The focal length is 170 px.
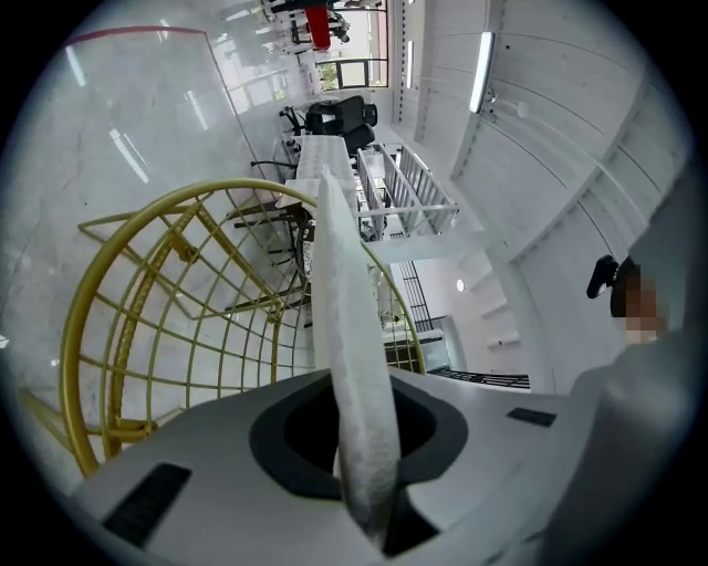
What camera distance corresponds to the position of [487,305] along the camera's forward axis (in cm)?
506.4

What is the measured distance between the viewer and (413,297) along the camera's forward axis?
23.423 ft

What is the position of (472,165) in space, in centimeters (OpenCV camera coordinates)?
(176.7, -169.9, 183.3)

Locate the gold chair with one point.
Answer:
[167,321]

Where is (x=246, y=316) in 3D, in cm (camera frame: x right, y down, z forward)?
(-49.5, 16.8, 69.0)

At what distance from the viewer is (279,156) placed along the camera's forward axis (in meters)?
1.189

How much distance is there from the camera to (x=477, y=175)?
1821mm

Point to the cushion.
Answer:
[345,333]

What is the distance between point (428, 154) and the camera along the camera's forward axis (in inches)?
106.15

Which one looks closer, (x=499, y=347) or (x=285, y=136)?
(x=285, y=136)

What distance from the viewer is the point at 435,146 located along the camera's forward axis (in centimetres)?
252.6

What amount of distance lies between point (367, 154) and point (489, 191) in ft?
5.696

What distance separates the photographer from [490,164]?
59.73 inches

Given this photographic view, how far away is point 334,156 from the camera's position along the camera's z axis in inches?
24.87

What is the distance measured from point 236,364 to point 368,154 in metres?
2.591

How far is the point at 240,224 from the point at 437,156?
3.604 meters

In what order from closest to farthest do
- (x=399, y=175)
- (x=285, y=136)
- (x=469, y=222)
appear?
1. (x=285, y=136)
2. (x=399, y=175)
3. (x=469, y=222)

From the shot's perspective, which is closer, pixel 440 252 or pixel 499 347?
pixel 440 252

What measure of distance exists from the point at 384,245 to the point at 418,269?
21.319 feet
